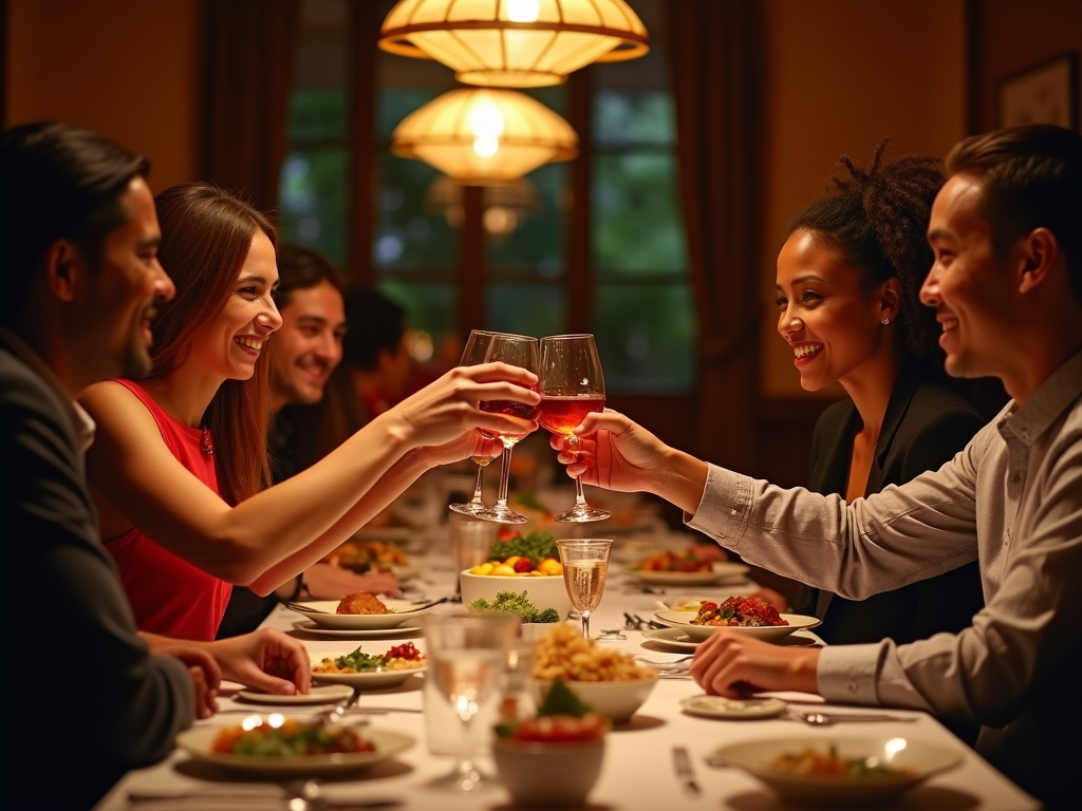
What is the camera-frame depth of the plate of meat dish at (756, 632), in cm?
241.2
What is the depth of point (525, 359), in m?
2.318
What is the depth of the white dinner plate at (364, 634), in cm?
253.9
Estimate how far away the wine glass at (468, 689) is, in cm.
157.2
